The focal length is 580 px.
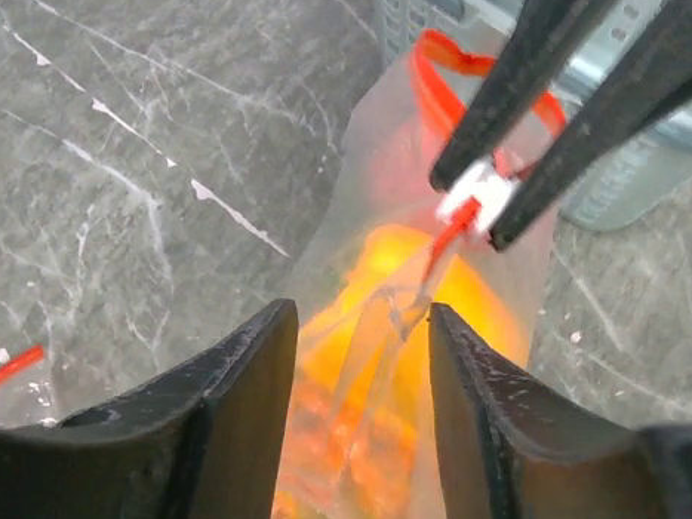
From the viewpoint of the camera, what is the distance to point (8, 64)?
0.499 meters

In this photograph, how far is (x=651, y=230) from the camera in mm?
423

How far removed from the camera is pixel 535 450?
6.3 cm

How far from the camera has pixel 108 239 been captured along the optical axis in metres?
0.439

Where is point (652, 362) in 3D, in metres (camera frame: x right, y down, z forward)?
(0.213, 0.072, 0.390)

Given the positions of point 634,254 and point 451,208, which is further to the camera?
point 634,254

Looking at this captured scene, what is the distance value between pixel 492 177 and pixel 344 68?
0.410 m

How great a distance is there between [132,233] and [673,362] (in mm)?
399

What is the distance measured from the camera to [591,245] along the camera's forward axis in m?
0.422

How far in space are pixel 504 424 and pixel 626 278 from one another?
0.382m

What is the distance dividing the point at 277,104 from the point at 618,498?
18.34 inches

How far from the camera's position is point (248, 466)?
0.102 m

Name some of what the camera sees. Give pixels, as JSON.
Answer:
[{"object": "red zipper", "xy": [431, 63]}]

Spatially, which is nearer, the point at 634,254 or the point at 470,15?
the point at 470,15

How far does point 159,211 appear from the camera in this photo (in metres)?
0.445

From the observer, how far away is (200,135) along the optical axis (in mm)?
468

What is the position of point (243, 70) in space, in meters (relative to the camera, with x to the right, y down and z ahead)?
(-0.085, -0.159, 0.489)

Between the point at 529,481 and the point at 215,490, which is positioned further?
the point at 215,490
